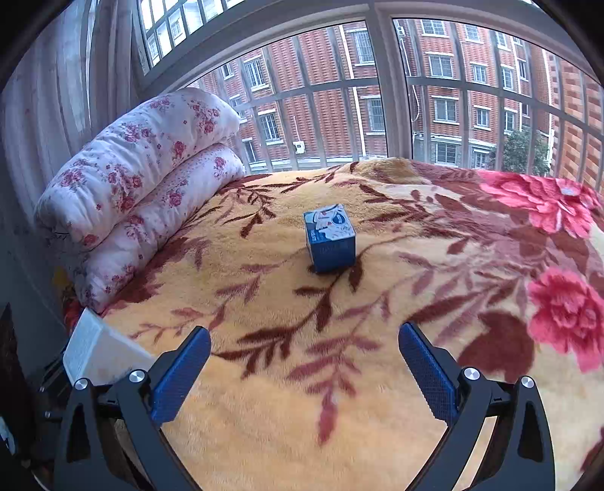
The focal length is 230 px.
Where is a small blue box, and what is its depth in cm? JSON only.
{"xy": [330, 242], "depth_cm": 25.6}
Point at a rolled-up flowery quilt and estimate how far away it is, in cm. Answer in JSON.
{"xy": [144, 181], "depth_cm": 35.8}
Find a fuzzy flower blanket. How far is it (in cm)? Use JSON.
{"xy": [415, 302], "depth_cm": 23.1}
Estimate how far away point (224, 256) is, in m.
0.346
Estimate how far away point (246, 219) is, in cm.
42.5
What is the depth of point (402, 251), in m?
0.287
